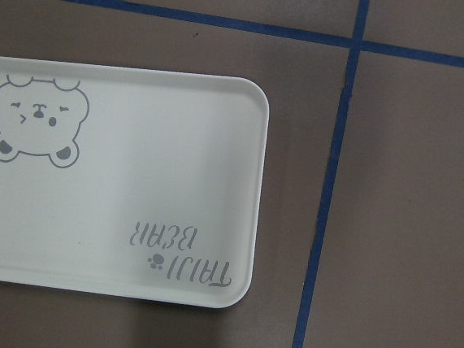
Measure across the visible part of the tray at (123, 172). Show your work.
Real size ≈ 22.5 cm
Opposite edges: (107, 294), (127, 68)
Size in the image = √((127 − 107)² + (294 − 68)²) = 227 px
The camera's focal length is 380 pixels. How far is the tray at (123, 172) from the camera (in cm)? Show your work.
Distance from the camera = focal length × real size ÷ size in the image = 380 × 22.5 ÷ 227 = 37.7 cm
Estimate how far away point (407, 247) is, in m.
0.36
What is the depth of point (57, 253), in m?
0.38
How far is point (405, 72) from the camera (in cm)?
36.9
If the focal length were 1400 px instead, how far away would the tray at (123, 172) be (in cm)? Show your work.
Distance from the camera = focal length × real size ÷ size in the image = 1400 × 22.5 ÷ 227 = 138.8 cm
